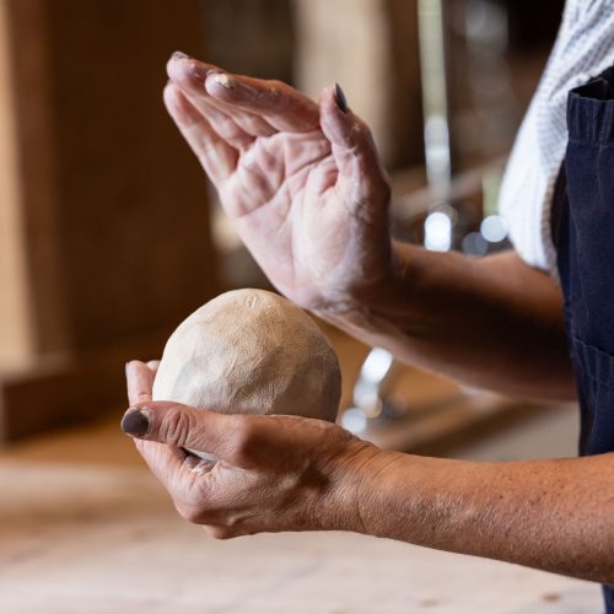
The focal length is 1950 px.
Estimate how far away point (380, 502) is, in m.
1.044
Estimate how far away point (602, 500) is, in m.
1.029
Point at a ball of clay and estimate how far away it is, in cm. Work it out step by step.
Pixel: (252, 359)
Edge pixels: (166, 351), (338, 369)
Size in the image = sqrt((338 - 166)^2 + (369 - 351)^2) = 173 px
True size: about 10.0 cm
Distance = focal length * true size / size in the image = 1950 * 10.0 / 173 = 112.7 cm
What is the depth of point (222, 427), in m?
1.037
